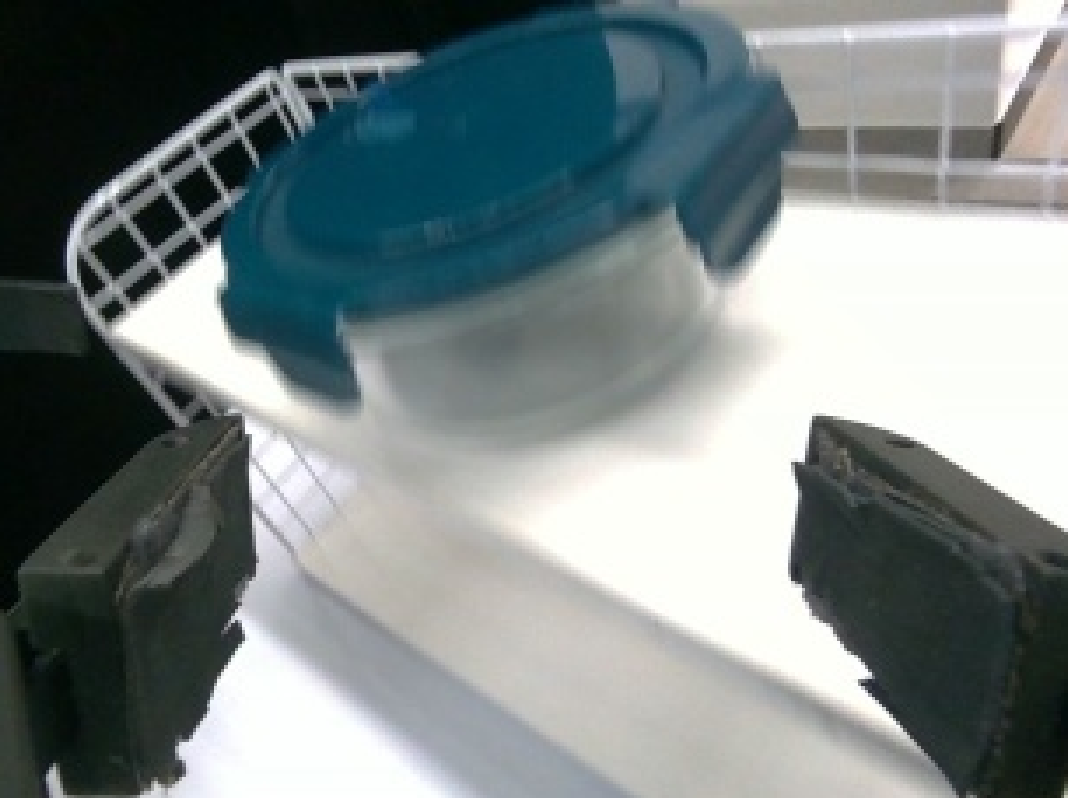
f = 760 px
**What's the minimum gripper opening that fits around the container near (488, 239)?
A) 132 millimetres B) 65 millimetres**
A)

